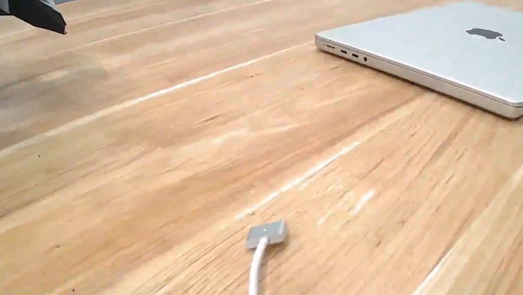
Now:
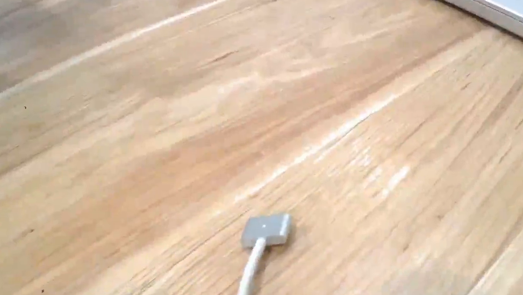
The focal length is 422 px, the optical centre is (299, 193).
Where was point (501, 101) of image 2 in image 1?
[443, 143]
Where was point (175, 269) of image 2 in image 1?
[192, 267]
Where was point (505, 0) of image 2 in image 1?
[441, 71]
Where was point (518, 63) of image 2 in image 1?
[454, 116]
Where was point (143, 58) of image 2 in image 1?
[145, 119]
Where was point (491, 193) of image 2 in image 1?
[441, 204]
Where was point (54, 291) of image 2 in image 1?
[86, 288]
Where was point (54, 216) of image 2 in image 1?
[79, 235]
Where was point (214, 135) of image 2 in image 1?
[213, 173]
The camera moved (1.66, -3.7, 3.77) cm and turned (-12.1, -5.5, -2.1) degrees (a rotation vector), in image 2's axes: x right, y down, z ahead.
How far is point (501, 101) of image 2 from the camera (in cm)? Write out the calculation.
Match in image 1: (443, 143)
Lens distortion: too large to triangulate
Depth ~ 21.8 cm
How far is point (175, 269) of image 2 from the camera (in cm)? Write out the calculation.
Match in image 1: (192, 267)
Lens distortion: small
Corrected for the turn = (192, 267) rotated by (12.1, 5.5, 2.1) degrees = (235, 173)
Disparity in y = 173 - 269 = -96 px
Pixels from centre = 173 - 193 = -20 px
Depth = (focal length * move down - pixels from centre * move ahead) / disparity = (422 * (-3.7) - (-20) * 3.77) / (-96) = (-1561.4 - (-75.4)) / (-96) = -1486 / (-96) = 15.5 cm
